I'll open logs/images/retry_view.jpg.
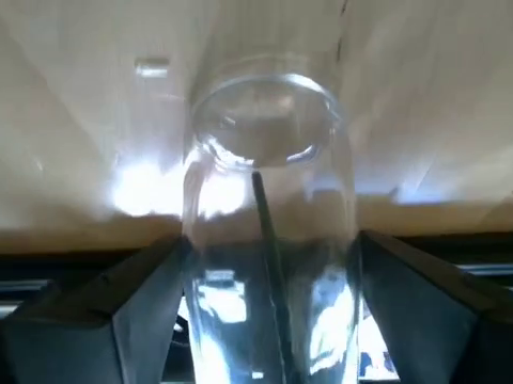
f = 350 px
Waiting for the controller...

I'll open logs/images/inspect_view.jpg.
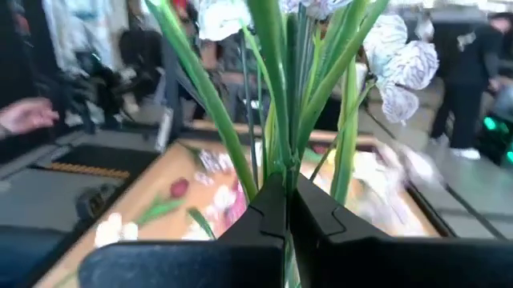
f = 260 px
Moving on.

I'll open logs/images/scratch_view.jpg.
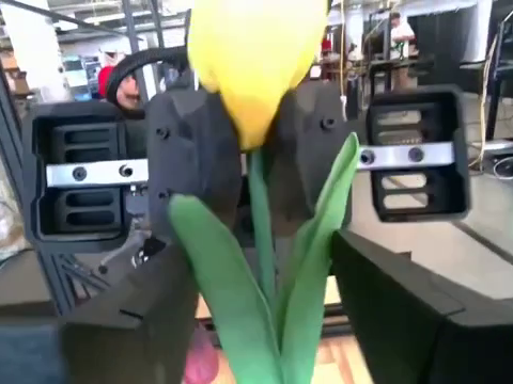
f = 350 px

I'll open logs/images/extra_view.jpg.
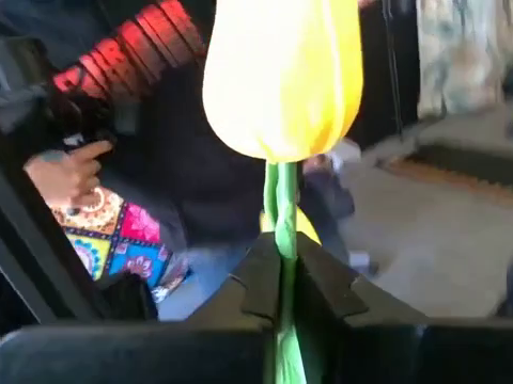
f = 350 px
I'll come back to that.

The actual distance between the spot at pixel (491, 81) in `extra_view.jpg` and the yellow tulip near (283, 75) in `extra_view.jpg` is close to 368.9cm.
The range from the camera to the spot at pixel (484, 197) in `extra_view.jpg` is 213.6cm.
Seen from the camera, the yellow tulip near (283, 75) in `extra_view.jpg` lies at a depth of 7.9cm.
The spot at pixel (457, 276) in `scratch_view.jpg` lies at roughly 220.6cm from the camera.
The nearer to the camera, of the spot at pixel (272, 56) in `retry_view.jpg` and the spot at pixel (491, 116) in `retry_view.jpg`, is the spot at pixel (272, 56) in `retry_view.jpg`.
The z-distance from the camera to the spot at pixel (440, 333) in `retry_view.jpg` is 7.1cm.
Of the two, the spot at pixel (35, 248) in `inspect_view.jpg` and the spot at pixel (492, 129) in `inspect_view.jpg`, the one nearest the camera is the spot at pixel (35, 248) in `inspect_view.jpg`.
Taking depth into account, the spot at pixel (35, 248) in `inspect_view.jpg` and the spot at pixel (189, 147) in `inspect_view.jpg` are 47.8cm apart.
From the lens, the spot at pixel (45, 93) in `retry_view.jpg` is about 10.7cm away.
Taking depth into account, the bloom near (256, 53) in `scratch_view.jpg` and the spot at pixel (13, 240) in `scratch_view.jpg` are 358.5cm apart.
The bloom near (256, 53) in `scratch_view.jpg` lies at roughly 9.6cm from the camera.
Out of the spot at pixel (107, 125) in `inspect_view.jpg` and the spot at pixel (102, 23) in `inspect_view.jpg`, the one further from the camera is the spot at pixel (102, 23) in `inspect_view.jpg`.
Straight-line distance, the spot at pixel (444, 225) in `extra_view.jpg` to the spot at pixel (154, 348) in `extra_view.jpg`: 227.6cm.
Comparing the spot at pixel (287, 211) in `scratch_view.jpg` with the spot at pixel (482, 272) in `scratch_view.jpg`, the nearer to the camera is the spot at pixel (287, 211) in `scratch_view.jpg`.
